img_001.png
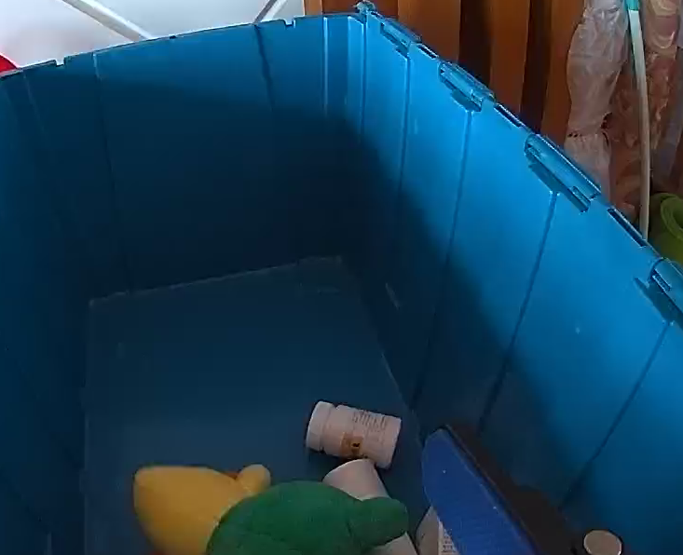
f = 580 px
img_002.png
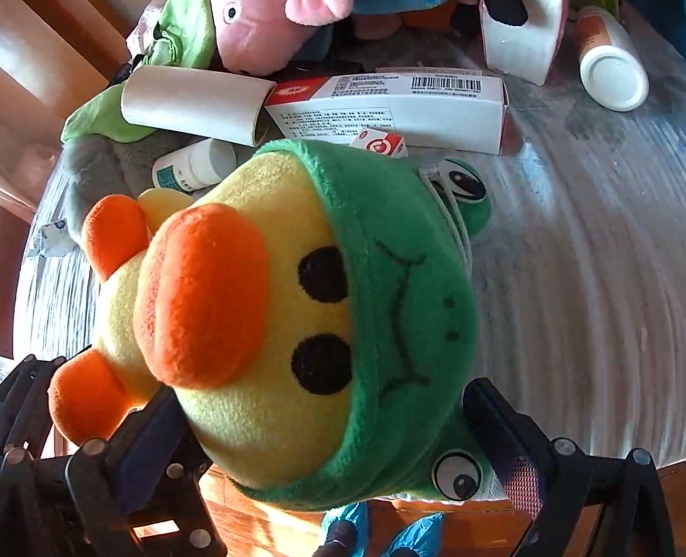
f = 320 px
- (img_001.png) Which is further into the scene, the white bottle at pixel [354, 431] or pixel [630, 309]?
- The white bottle at pixel [354, 431].
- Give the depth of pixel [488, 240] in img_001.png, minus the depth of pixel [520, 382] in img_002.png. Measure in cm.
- 26.3 cm.
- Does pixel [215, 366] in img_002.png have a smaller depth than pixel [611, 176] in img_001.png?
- Yes.
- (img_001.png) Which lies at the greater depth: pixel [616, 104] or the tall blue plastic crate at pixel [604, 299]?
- Pixel [616, 104].
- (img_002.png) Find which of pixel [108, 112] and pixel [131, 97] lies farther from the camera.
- Pixel [108, 112].
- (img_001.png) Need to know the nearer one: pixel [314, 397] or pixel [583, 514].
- Pixel [583, 514].
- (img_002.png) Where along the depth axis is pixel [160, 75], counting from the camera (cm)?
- 15.1 cm.
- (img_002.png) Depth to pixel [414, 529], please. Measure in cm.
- 63.5 cm.
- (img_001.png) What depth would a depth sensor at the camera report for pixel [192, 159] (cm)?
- 57.4 cm.
